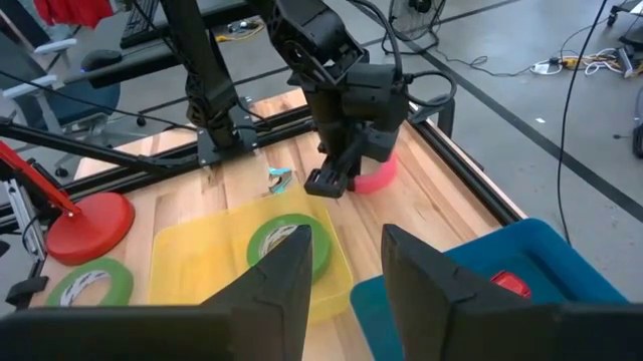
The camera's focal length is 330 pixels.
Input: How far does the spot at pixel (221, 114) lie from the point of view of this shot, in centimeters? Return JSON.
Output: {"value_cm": 61.3}
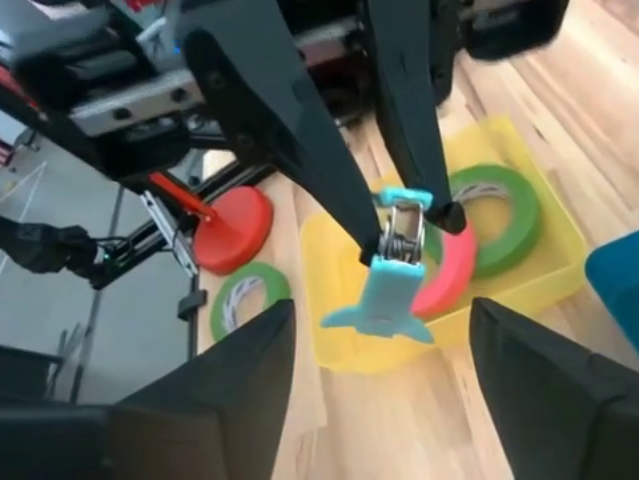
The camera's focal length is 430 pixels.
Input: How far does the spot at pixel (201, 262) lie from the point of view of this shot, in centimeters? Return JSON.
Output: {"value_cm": 67.6}
